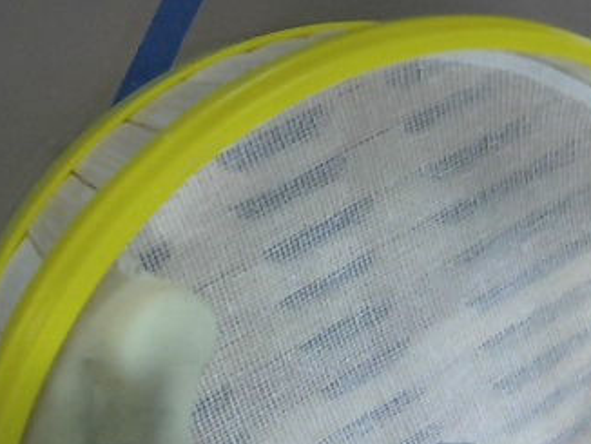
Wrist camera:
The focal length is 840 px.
1. Depth of pixel x=488, y=220 minus depth of pixel x=131, y=200? I need it in centimeters.
7.5 cm
2. pixel x=95, y=395 vs pixel x=503, y=202, which is further away
pixel x=503, y=202
3. Along the viewing direction, how far away is pixel x=24, y=415? I need it in centimeters.
15.7 cm
4. distance from camera to pixel x=539, y=279? I need it in centimeters.
24.5 cm
